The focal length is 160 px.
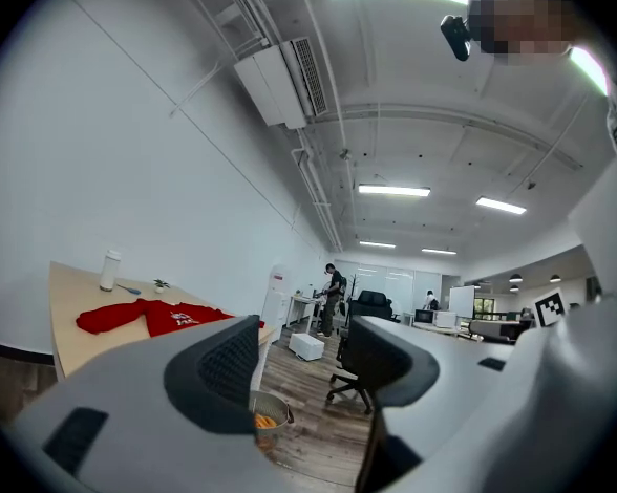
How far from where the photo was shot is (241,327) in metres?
0.08

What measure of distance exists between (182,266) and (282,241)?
185.7 centimetres

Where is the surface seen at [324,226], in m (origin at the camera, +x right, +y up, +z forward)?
(0.445, 0.557, 4.270)

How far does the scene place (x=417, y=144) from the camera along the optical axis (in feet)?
7.08

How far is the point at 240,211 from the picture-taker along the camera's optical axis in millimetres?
1808

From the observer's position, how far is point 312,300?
3508mm

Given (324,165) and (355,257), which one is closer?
(324,165)

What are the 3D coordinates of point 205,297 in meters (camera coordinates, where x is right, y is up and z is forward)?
(-1.075, -0.540, 1.442)

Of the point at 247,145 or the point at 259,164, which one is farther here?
the point at 259,164

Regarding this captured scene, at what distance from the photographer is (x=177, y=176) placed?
40.09 inches

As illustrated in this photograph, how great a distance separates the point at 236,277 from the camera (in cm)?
188.4

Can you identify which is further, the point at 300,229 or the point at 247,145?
the point at 300,229

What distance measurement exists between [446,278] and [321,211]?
5352mm

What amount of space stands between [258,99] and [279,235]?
6.714ft

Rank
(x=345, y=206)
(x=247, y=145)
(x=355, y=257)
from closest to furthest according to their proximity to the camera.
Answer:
(x=247, y=145)
(x=345, y=206)
(x=355, y=257)

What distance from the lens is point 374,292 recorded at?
1.82 m

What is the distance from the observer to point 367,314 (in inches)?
66.46

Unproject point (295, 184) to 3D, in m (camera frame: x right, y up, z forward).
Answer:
(-0.263, 1.266, 3.061)

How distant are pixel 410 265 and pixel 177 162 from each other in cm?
643.0

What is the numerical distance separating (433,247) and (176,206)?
7064 mm

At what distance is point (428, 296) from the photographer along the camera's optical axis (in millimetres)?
3955

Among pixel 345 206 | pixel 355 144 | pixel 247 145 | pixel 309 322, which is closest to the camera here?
pixel 247 145

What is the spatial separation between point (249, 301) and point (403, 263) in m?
5.21
